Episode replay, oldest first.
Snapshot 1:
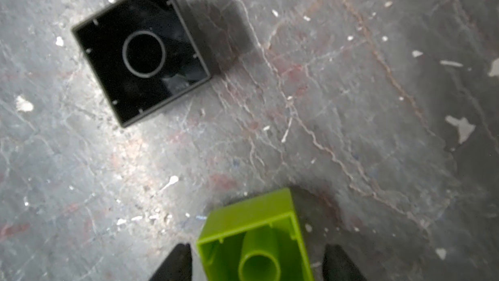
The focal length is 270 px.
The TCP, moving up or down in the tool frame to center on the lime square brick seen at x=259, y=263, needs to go 3mm down.
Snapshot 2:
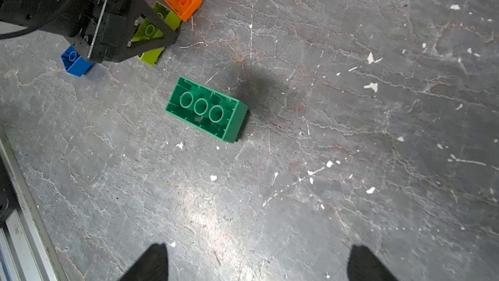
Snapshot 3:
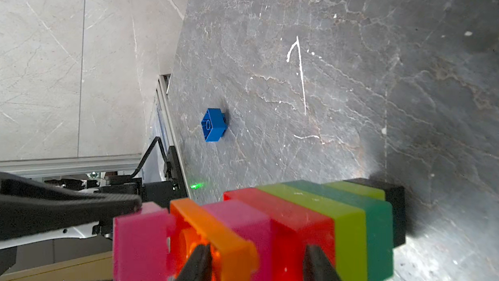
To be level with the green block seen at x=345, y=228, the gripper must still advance 23mm.
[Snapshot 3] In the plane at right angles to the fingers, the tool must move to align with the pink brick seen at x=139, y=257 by 55mm left and 24mm down.
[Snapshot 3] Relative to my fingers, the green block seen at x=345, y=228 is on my right.
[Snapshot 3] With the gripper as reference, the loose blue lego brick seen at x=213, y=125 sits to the left.
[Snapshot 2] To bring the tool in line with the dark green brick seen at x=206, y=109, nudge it left.
